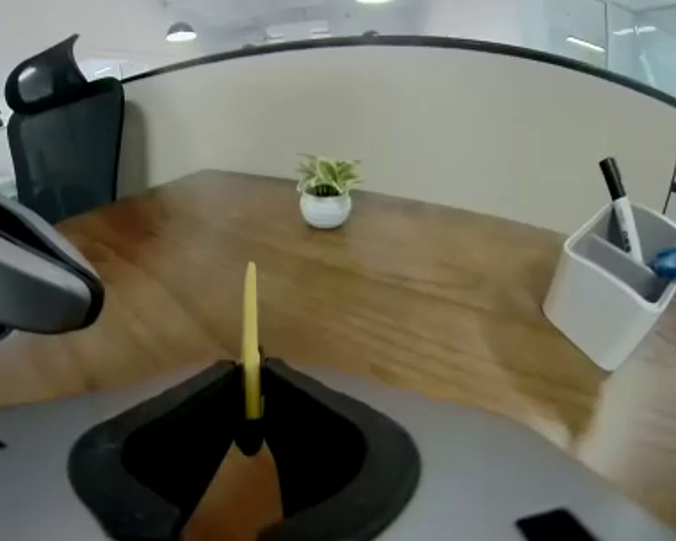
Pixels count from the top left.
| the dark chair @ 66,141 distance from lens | 16 inches |
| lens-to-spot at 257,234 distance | 12 inches |
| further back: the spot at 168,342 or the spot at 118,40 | the spot at 118,40 |
